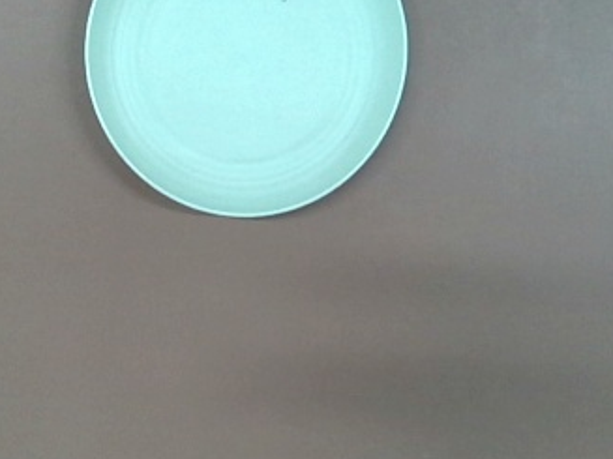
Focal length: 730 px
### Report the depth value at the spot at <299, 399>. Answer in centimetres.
It's 59.1 centimetres away.

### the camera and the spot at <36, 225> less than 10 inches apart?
no

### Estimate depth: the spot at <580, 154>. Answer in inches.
23.2 inches.

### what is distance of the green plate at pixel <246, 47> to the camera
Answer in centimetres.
Estimated at 52.8 centimetres.

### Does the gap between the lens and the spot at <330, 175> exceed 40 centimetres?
yes

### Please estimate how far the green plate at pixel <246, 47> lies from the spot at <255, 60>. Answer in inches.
Looks like 0.5 inches.

